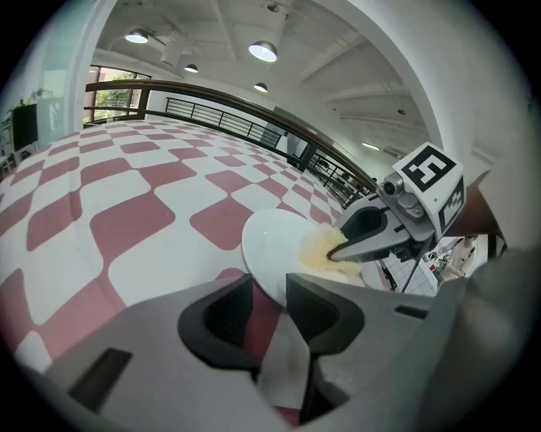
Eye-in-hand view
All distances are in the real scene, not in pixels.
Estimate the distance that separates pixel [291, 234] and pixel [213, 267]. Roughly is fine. about 12 centimetres
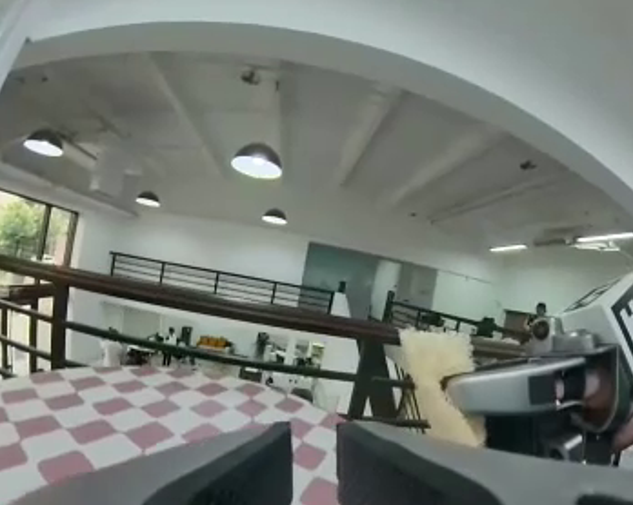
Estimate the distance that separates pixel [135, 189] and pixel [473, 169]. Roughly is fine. about 612 centimetres
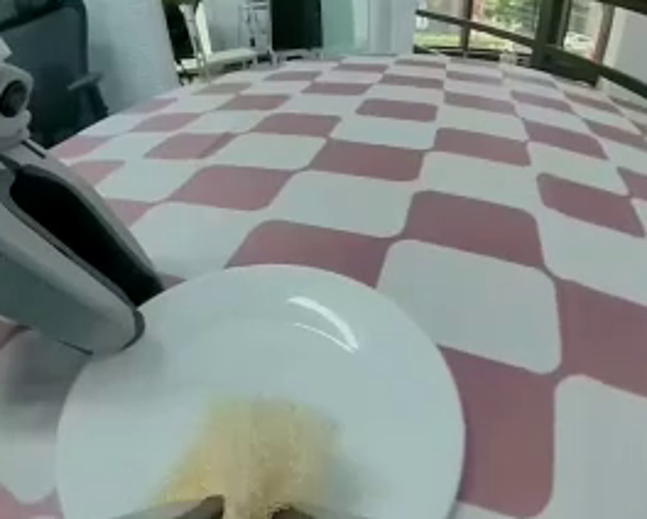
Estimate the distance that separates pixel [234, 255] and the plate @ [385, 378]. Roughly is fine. about 11 centimetres
